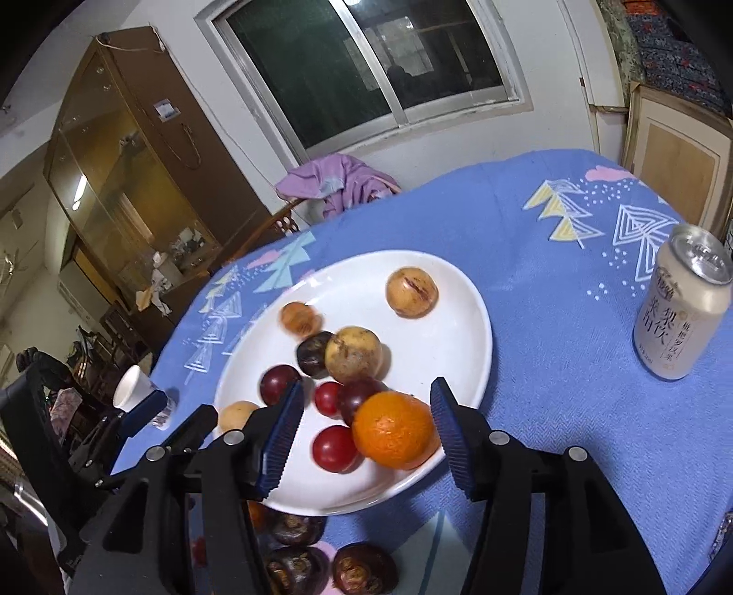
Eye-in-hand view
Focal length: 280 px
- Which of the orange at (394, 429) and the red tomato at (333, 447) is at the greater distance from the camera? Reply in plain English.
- Between the orange at (394, 429) and the red tomato at (333, 447), the greater distance from the camera belongs to the red tomato.
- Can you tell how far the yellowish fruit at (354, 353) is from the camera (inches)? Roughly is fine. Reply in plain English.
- From the viewpoint of this photo, the yellowish fruit at (354, 353) is 8 inches away.
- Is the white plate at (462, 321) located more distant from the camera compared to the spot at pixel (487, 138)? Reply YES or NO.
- NO
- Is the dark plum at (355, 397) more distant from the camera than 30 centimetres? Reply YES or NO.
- NO
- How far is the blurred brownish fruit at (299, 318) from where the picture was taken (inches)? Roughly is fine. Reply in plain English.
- The distance from the camera to the blurred brownish fruit at (299, 318) is 11 inches.
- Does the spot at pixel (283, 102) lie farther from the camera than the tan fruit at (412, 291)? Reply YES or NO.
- YES
